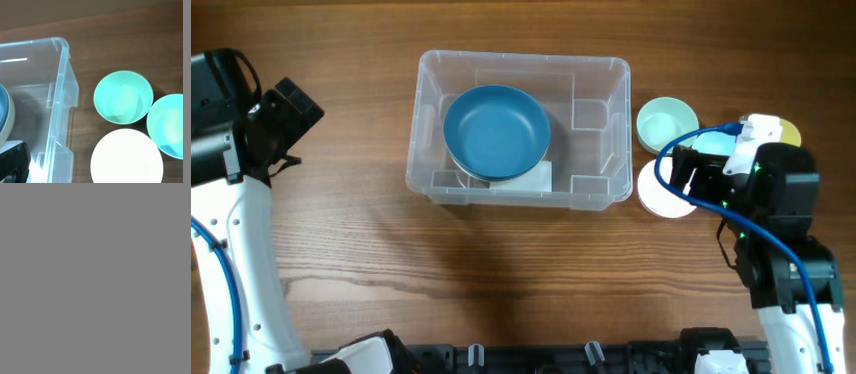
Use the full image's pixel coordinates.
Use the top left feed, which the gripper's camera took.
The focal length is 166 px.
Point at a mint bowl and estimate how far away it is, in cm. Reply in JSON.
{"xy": [123, 96], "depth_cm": 38.1}
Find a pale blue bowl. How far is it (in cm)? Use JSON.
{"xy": [181, 124], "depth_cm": 33.6}
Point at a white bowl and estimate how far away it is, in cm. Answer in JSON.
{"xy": [125, 154], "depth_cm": 32.2}
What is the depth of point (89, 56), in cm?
45.7
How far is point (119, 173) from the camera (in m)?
0.309
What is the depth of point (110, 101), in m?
0.379
